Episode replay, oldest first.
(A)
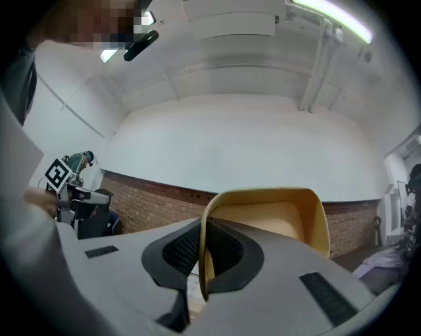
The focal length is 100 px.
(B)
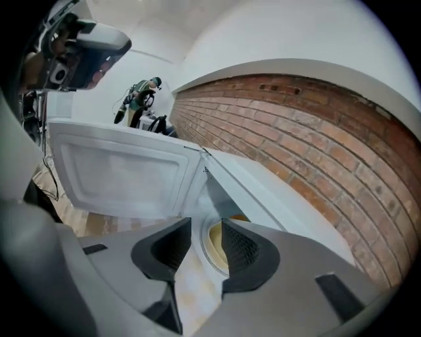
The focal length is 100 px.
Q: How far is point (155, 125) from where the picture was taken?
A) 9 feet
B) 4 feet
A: B)
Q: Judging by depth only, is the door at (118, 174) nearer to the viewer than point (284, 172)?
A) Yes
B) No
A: A)
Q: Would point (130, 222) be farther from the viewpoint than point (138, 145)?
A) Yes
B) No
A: A)
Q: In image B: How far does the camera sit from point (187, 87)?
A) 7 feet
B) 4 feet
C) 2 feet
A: B)
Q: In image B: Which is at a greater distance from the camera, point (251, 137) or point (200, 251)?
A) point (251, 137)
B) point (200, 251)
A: A)
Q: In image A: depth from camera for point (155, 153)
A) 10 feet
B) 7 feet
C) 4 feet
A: C)
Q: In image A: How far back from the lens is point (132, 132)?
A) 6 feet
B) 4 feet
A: A)
